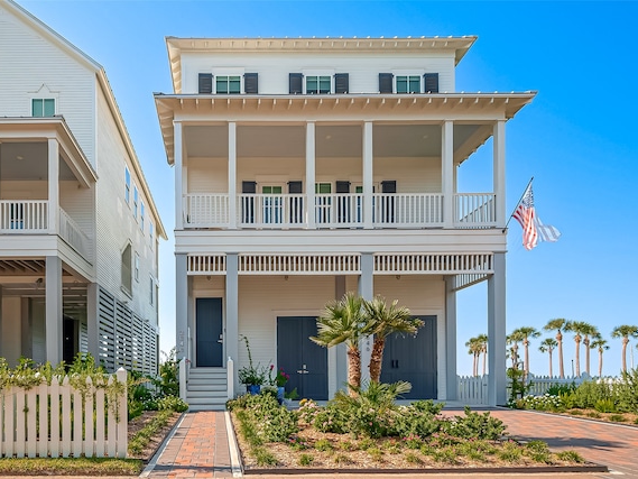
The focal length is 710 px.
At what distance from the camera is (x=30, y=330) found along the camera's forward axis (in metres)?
26.1

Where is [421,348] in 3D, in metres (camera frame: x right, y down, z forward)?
(3.29, 3.50, 22.65)

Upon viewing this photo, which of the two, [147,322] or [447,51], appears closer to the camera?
[447,51]

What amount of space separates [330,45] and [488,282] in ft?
29.8

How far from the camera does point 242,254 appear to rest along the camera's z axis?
20036mm

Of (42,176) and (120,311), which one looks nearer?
(42,176)

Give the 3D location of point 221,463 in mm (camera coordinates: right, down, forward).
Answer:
(-1363, 3135, 9891)

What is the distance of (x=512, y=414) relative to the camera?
1731 cm

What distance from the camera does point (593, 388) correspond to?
1816cm

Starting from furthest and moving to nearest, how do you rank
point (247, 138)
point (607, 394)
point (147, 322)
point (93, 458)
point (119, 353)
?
point (147, 322)
point (119, 353)
point (247, 138)
point (607, 394)
point (93, 458)

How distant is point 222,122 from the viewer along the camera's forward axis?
20.3 metres

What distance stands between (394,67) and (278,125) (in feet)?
16.5

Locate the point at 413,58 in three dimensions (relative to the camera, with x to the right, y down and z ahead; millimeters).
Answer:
(3088, -5916, 23048)

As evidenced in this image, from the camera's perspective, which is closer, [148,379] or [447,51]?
[148,379]

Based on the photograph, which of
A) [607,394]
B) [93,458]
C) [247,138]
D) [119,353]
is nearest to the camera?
[93,458]

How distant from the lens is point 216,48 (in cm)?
2261

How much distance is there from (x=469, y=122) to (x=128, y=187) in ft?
50.9

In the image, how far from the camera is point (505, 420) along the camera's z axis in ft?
52.0

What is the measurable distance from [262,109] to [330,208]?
3604 millimetres

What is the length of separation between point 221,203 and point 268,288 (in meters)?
3.68

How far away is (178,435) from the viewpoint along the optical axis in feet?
42.1

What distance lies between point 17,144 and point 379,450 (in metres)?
14.0

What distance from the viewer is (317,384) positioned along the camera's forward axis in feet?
73.0
